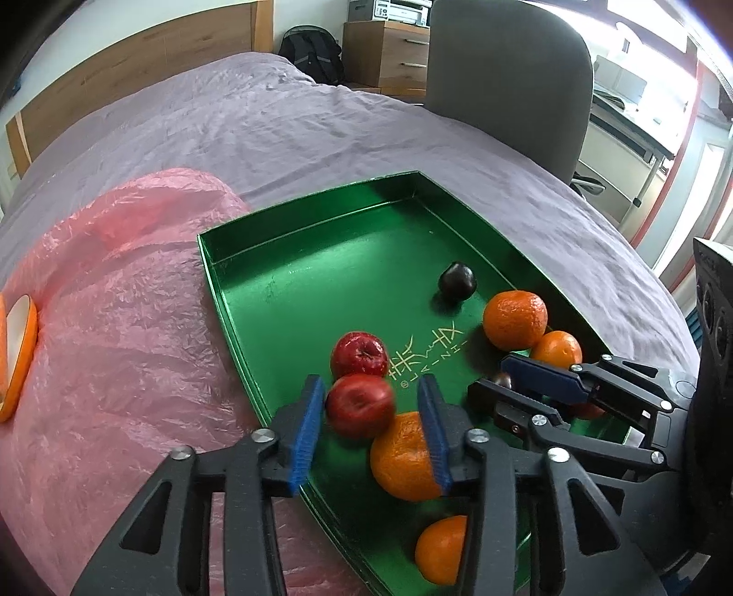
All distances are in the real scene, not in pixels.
> Measure the point at [527, 348] to the point at [200, 412], straight line.
20.4 cm.
> If you stretched a string from the point at [281, 114] straight to the point at [497, 144], how long would it be?
43.5 cm.
> Identify the one closer to the camera: the point at [527, 348] or the point at [497, 144].
The point at [527, 348].
> At what distance from the camera does the point at [200, 412] appear?
12.9 cm.
